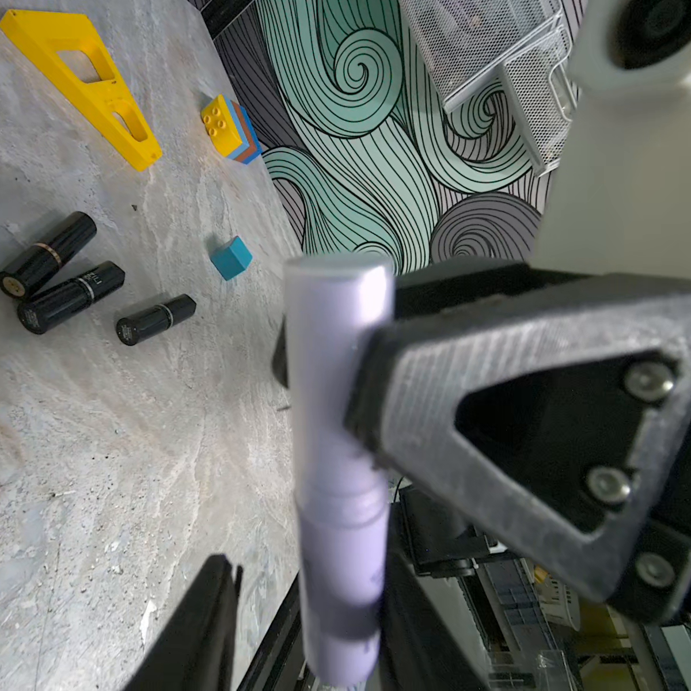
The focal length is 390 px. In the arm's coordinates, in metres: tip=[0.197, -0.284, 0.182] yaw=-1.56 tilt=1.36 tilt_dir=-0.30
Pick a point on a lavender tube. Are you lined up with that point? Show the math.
Lavender tube: at (347, 596)
Where the gripper would land if it went straight down: (304, 571)
Error right in the image ≈ -0.013 m (measured in the arm's xy plane; from this camera angle, the point appears right of the landing spot)
Error up in the image ≈ -0.009 m
Image right, in the arm's axes = (cos(yaw), sin(yaw)) = (cos(-1.56), sin(-1.56)) = (0.011, -1.000)
Image up, in the arm's axes = (-sin(yaw), cos(yaw)) = (1.000, 0.011)
Move = error right × image right + error up × image up = -0.013 × (0.011, -1.000) + (-0.009) × (1.000, 0.011) = (-0.009, 0.013) m
New position = tip + move = (0.197, -0.284) + (-0.009, 0.013) = (0.188, -0.271) m
Distance to move = √((-0.009)² + 0.013²) = 0.016 m
Lined up (within 0.02 m)? 0.016 < 0.02, so yes
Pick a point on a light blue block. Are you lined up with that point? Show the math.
Light blue block: at (232, 257)
Where the gripper would land if it went straight down: (304, 571)
Error right in the image ≈ 0.073 m (measured in the arm's xy plane; from this camera angle, the point appears left of the landing spot)
Error up in the image ≈ 0.327 m
Image right, in the arm's axes = (cos(yaw), sin(yaw)) = (cos(-1.56), sin(-1.56)) = (0.011, -1.000)
Image up, in the arm's axes = (-sin(yaw), cos(yaw)) = (1.000, 0.011)
Move = error right × image right + error up × image up = 0.073 × (0.011, -1.000) + 0.327 × (1.000, 0.011) = (0.328, -0.069) m
New position = tip + move = (0.197, -0.284) + (0.328, -0.069) = (0.525, -0.353) m
Distance to move = √(0.328² + (-0.069)²) = 0.335 m
Lined up (within 0.02 m)? 0.335 ≥ 0.02, so no
